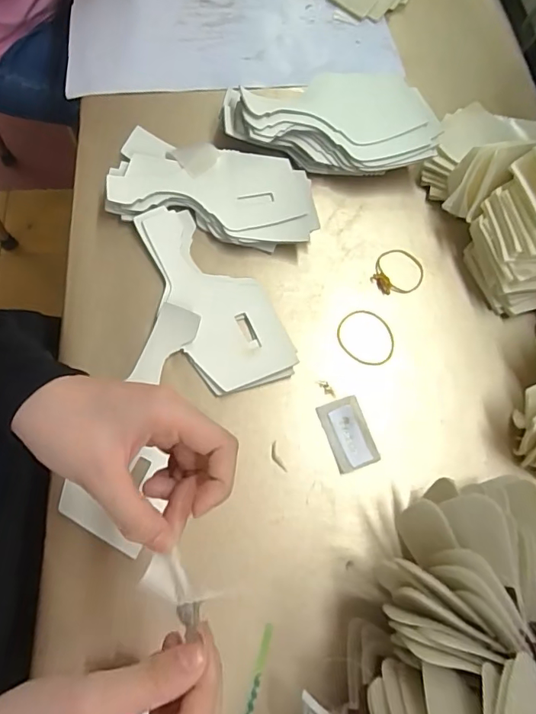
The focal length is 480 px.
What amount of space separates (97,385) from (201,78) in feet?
1.272

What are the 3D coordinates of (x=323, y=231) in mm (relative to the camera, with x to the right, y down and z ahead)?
(54, -126, 464)

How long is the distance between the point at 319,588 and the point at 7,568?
0.259 metres

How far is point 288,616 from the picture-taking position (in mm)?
380

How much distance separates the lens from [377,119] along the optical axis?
1.467 ft

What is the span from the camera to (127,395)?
0.264m

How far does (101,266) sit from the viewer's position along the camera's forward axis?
437 millimetres

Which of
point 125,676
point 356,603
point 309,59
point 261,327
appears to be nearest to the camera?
point 125,676

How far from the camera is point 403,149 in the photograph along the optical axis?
0.446 metres

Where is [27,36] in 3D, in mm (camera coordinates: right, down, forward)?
(-347, -460, 605)

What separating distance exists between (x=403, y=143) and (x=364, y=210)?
0.073 metres

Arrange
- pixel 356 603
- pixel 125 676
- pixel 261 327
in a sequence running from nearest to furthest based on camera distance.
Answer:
1. pixel 125 676
2. pixel 356 603
3. pixel 261 327

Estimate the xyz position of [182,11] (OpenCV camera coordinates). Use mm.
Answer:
(-101, -413, 509)

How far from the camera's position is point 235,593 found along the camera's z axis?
1.242 ft

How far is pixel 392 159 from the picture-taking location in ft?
1.471

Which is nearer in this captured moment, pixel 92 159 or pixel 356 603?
pixel 356 603

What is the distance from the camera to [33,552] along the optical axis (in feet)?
1.442

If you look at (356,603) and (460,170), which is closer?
(356,603)

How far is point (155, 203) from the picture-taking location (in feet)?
1.426

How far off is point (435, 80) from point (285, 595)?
543mm

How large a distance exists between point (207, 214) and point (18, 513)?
314 mm
